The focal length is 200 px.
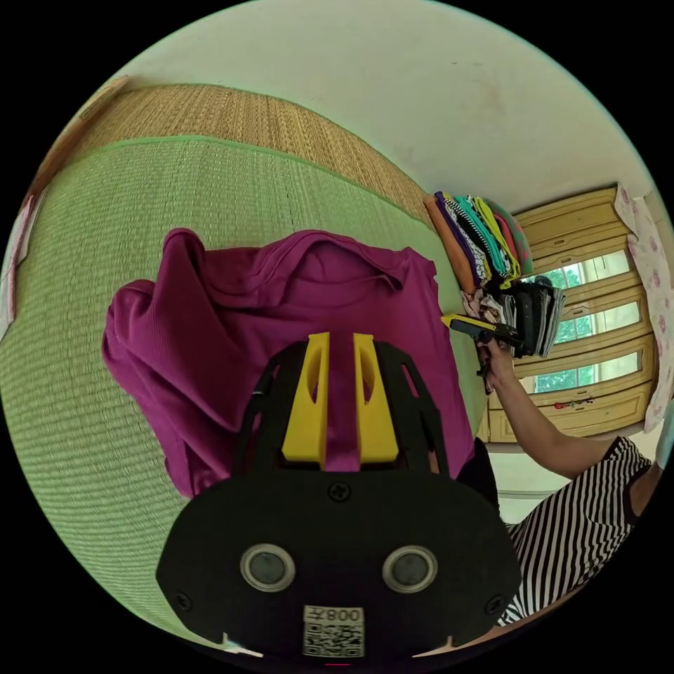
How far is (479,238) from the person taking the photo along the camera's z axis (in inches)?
24.19

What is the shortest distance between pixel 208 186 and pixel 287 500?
305 mm

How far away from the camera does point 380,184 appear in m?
0.45

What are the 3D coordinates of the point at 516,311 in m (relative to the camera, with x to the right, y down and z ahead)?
(1.118, -0.198, 0.946)

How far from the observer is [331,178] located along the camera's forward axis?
0.32 metres

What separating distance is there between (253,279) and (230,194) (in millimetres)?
130

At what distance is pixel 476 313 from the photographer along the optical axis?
2.447 feet

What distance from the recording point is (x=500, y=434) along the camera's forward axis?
4.747 feet

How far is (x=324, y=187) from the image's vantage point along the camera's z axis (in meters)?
0.30

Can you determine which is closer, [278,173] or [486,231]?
[278,173]

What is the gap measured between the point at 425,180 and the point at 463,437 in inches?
42.72

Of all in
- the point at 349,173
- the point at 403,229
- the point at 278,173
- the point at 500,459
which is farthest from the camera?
the point at 500,459

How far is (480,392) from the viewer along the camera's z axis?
28.21 inches

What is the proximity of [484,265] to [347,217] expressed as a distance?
658 mm

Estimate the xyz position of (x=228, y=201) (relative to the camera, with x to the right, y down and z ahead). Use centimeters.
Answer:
(-13.7, -17.4, 18.4)

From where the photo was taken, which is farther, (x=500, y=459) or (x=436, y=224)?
(x=500, y=459)

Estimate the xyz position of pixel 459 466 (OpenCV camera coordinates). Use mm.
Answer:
(362, 374, 464)

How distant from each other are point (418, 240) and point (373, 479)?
63.8 cm

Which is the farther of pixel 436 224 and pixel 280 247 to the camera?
pixel 436 224

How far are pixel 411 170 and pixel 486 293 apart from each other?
0.74 meters

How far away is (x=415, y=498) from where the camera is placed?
0.144 feet

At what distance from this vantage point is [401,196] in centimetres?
53.7

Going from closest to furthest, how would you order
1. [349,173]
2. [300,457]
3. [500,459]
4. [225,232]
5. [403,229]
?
[300,457] → [225,232] → [349,173] → [403,229] → [500,459]
